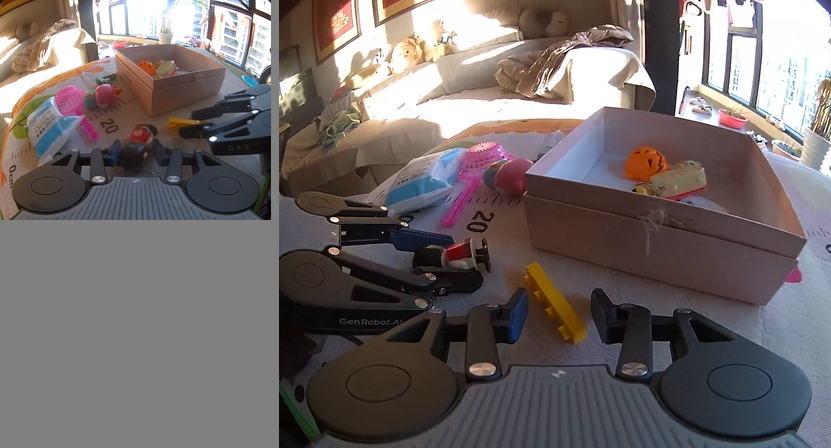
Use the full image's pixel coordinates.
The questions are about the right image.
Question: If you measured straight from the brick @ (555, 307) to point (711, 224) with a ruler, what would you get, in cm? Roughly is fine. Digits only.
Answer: 11

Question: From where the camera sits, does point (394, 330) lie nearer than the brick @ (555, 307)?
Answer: Yes.

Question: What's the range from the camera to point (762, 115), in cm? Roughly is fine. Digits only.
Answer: 187

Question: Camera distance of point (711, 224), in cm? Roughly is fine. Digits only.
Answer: 13

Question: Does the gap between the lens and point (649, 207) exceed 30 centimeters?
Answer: No.

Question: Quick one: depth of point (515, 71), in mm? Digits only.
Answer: 1008

